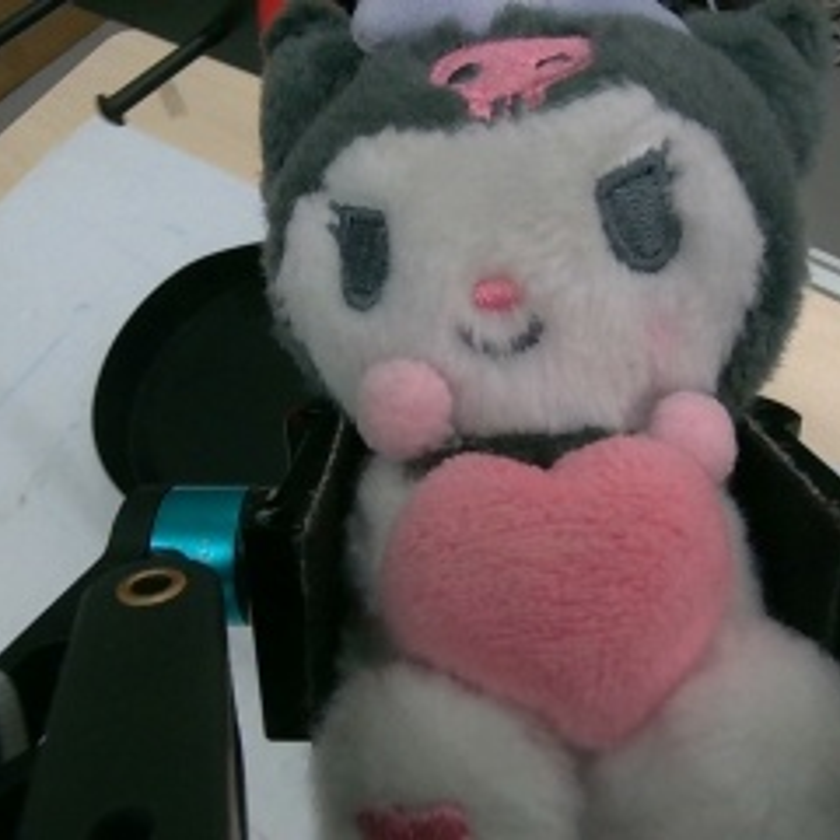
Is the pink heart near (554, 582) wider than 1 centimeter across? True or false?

true

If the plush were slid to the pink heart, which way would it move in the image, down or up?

down

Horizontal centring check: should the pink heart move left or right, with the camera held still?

left

